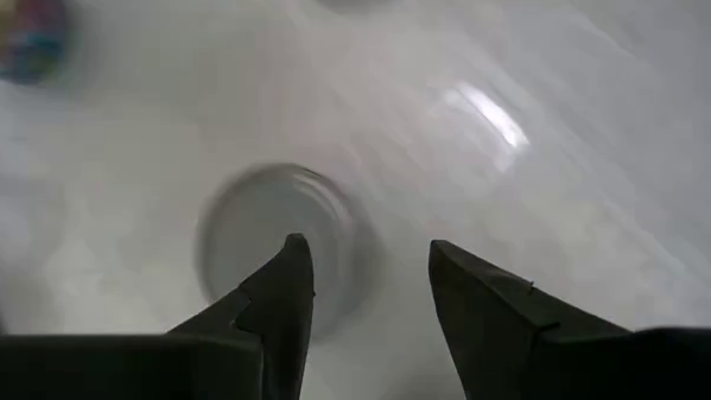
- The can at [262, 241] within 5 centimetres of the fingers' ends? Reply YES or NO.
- NO
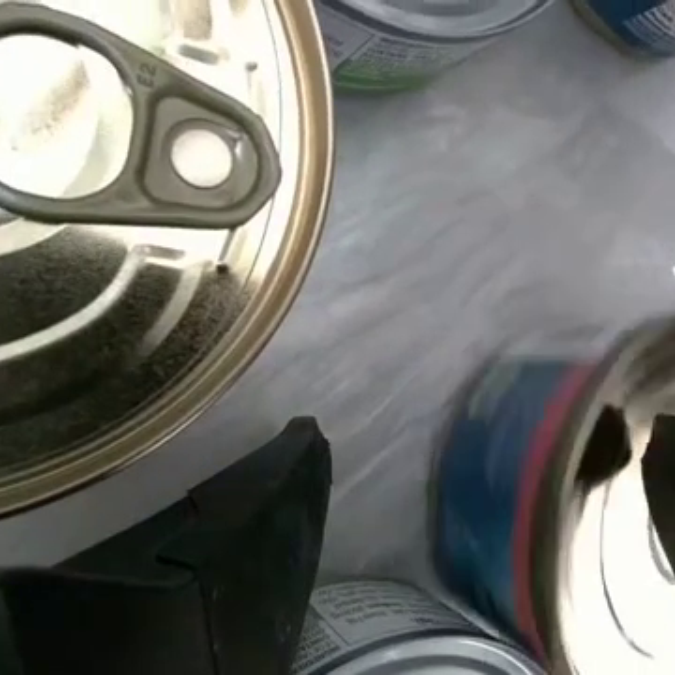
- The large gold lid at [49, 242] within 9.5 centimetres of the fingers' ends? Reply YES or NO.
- YES
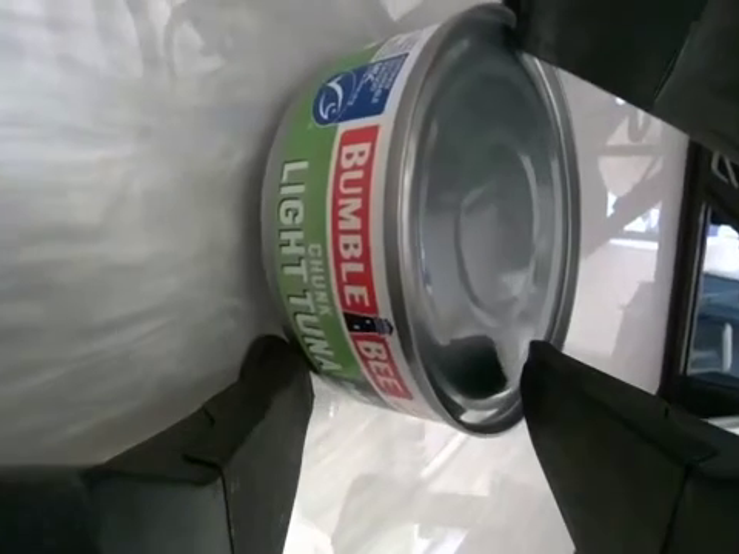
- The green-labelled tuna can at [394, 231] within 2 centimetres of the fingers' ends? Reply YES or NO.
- NO
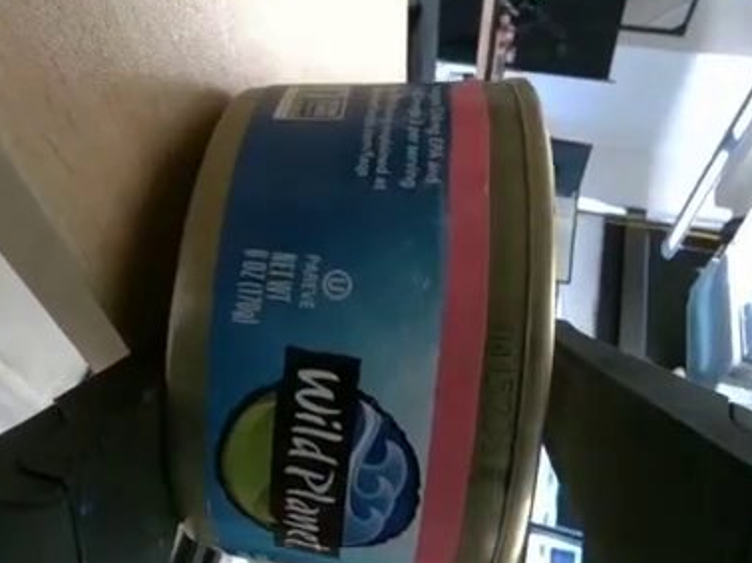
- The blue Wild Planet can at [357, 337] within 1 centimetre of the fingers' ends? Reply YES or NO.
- NO
